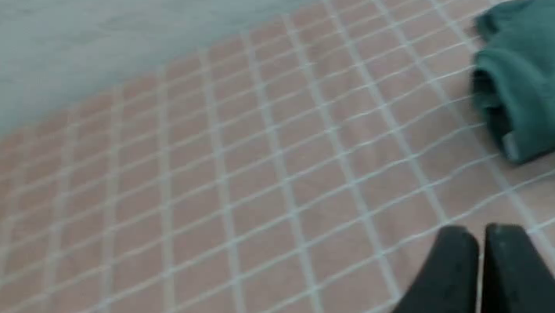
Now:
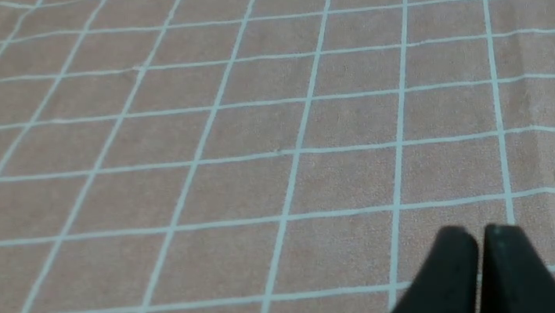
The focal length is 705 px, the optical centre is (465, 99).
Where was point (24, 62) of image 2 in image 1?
out of view
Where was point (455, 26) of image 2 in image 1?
[349, 255]
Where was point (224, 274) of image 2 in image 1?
out of view
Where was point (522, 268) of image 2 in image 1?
on the gripper
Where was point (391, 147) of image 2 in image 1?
out of view
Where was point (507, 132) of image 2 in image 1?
out of view
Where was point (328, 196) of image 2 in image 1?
out of view
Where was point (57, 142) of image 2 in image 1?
out of view
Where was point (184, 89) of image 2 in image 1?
out of view
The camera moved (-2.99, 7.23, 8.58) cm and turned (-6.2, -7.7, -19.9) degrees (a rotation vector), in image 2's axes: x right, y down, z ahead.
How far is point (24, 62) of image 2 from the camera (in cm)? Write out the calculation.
In image 1: out of view, so can't triangulate
Depth by eye ≈ 40.5 cm
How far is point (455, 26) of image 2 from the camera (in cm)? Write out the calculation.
In image 1: (349, 255)
Lens distortion: small
Corrected for the turn = (349, 255) rotated by (6.2, 7.7, 19.9) degrees = (412, 145)
Disparity in y = 145 − 26 = 119 px
Pixels from centre = 145 − 99 = 46 px
Depth = (focal length × move down − pixels from centre × move ahead) / disparity = (705 × 7.23 − 46 × 8.58) / 119 = (5097.15 − 394.68) / 119 = 4702.47 / 119 = 39.5 cm
